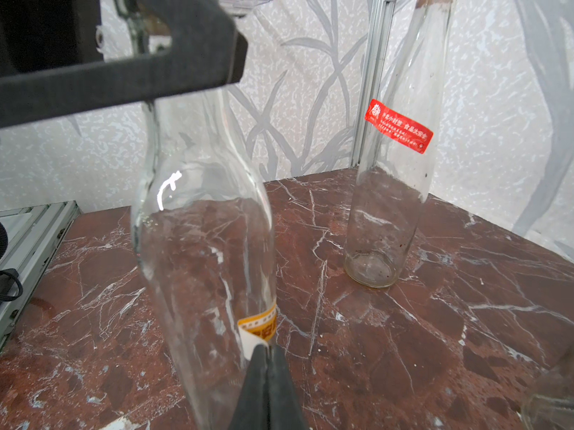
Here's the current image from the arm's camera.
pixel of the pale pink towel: Pale pink towel not visible.
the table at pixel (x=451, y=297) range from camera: 31.2cm.
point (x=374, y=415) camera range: 20.3cm.
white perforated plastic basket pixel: White perforated plastic basket not visible.
